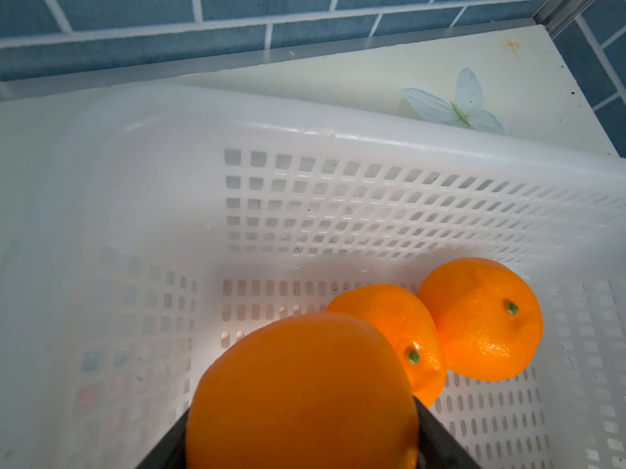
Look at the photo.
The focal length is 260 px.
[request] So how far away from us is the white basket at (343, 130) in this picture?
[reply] ~4.1 in
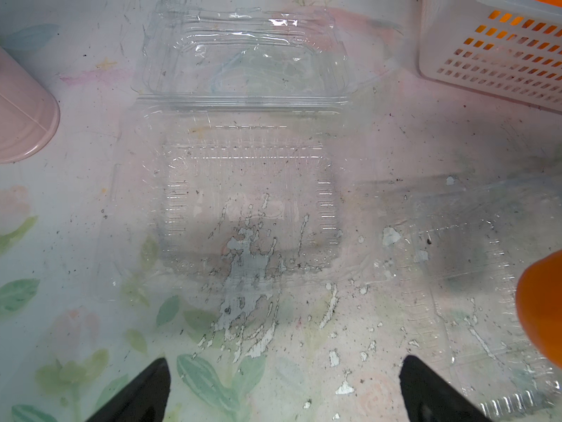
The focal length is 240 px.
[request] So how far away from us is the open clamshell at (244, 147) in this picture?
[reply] ~10.3 in
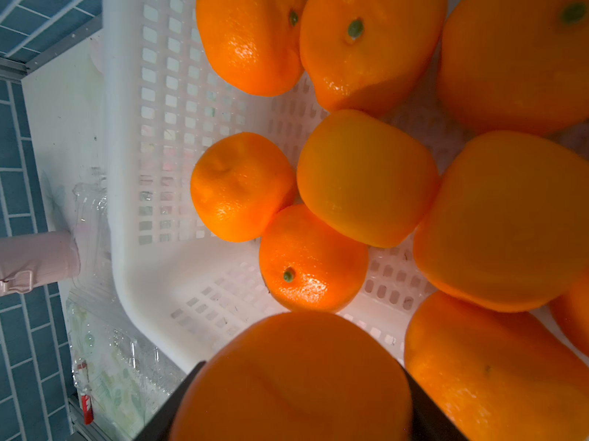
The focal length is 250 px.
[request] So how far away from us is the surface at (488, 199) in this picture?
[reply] ~3.9 in
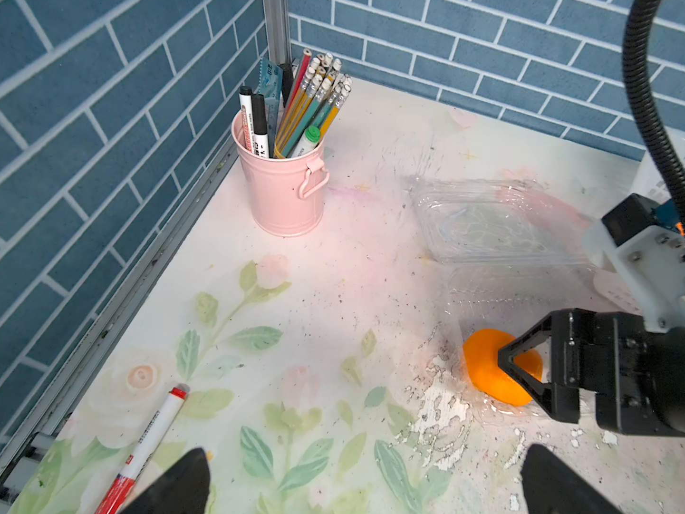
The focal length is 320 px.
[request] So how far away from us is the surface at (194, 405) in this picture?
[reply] ~12.1 in
